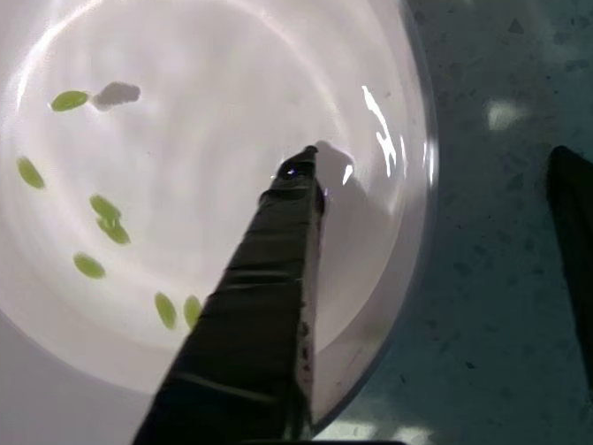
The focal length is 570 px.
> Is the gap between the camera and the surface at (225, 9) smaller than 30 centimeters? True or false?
True.
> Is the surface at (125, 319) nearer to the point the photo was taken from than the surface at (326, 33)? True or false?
False.
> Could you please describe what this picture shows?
A dark gripper finger reaches into a white bowl holding several small green oval pieces, on a speckled bluish-green surface.
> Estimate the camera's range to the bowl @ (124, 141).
16.5 centimeters.
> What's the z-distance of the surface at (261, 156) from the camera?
15.5 centimeters.
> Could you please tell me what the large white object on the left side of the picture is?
A white bowl or dish
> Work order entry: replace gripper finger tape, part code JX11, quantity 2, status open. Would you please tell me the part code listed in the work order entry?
JX11
